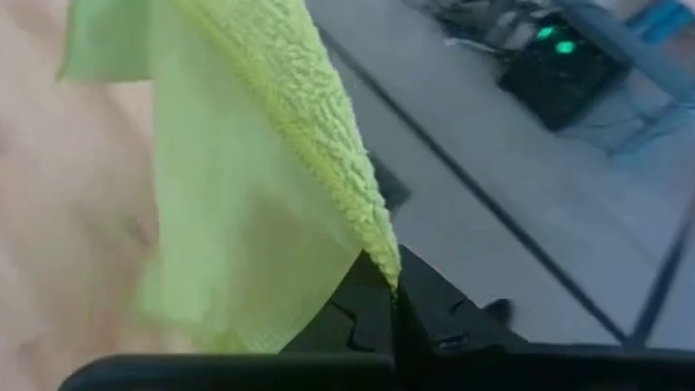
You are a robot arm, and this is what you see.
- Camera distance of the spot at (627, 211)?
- 2.31 m.
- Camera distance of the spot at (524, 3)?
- 2.75 m.
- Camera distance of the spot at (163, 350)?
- 0.31 m.
